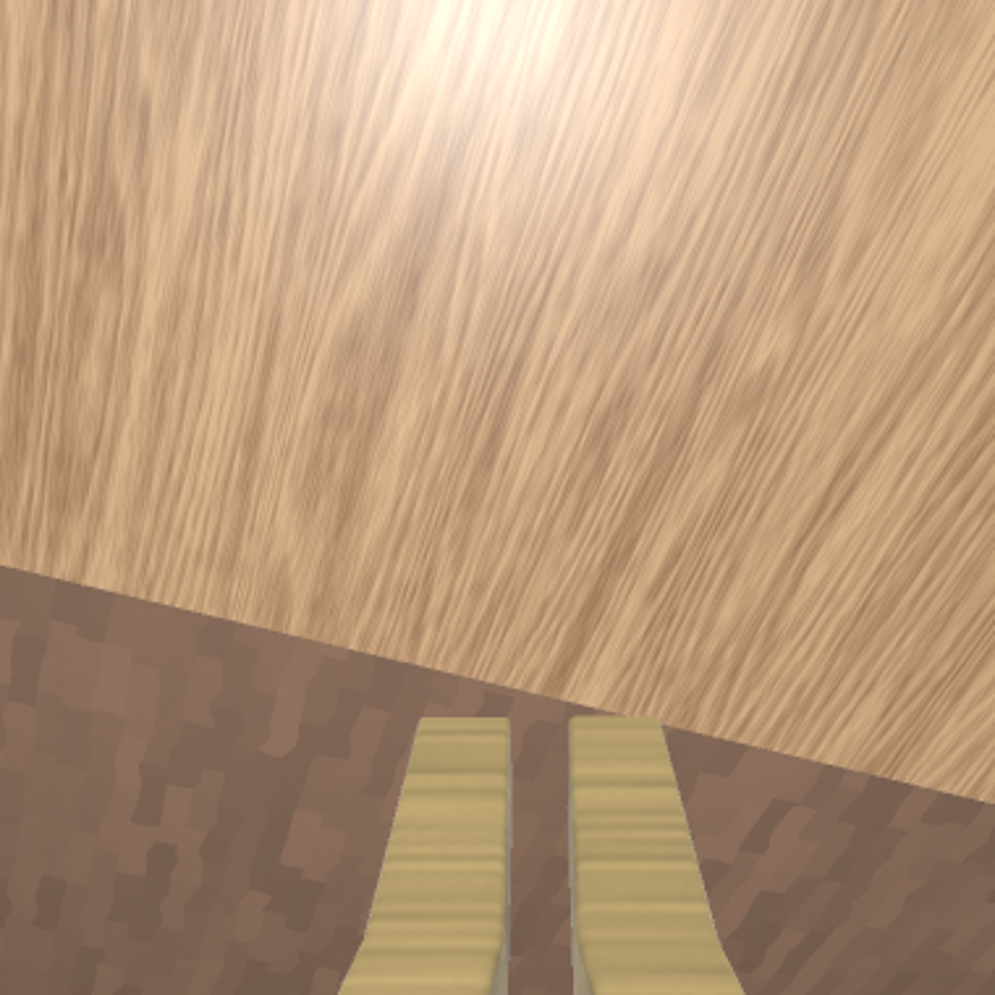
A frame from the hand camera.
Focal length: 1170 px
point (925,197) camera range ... 46.3 cm
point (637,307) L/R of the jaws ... right
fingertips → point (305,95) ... 38.6 cm
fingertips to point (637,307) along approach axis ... 38.4 cm
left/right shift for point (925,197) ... right: 15.4 cm
